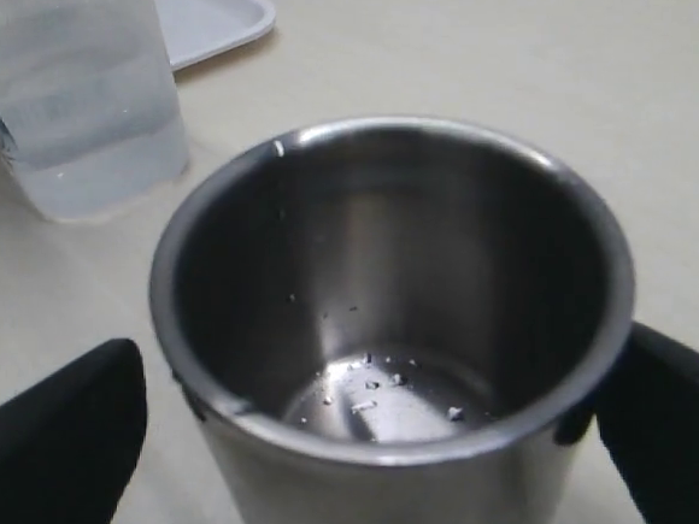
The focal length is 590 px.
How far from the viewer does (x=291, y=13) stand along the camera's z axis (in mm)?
343

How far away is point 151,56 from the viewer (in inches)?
7.96

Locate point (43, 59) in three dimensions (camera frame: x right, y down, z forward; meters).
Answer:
(-0.092, -0.061, 0.176)

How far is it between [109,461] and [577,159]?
204 millimetres

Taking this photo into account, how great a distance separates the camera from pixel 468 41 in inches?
12.18

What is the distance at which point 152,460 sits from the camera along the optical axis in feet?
0.507

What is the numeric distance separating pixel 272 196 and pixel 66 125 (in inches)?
4.56

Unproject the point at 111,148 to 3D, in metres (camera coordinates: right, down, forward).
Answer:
(-0.084, -0.040, 0.209)

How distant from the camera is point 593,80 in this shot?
0.906 ft

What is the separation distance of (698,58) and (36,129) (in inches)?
11.48

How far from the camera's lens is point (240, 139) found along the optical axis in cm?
25.4

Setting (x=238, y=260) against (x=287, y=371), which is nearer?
(x=238, y=260)

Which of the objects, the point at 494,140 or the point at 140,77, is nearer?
the point at 494,140

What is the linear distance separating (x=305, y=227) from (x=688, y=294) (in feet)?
0.422

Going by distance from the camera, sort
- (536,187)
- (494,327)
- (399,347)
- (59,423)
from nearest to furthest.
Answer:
(59,423)
(536,187)
(494,327)
(399,347)

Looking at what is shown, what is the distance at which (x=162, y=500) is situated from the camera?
147 mm

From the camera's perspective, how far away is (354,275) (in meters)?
0.140

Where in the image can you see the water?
(86, 148)
